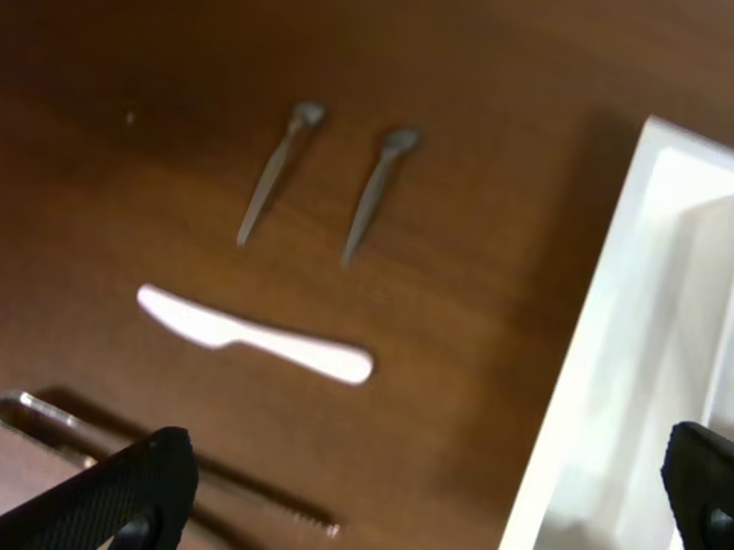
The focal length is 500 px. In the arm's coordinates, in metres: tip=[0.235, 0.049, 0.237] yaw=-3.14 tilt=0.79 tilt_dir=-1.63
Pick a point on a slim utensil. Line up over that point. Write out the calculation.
Slim utensil: at (308, 109)
Where the gripper would land: (405, 449)
Offset right in the image ≈ -0.089 m
Offset up in the image ≈ 0.263 m
Image right, in the arm's axes = (cos(yaw), sin(yaw)) = (cos(-3.14), sin(-3.14)) = (-1.000, -0.002)
Image up, in the arm's axes = (-sin(yaw), cos(yaw)) = (0.002, -1.000)
Move = offset right * image right + offset up * image up = -0.089 * (-1.000, -0.002) + 0.263 * (0.002, -1.000) = (0.090, -0.263) m
Goal = tip + move = (0.235, 0.049) + (0.090, -0.263) = (0.325, -0.214) m
Distance to move = sqrt(0.090^2 + (-0.263)^2) = 0.278 m
Lined up before moving (within 0.02 m)? 0.278 >= 0.02, so no
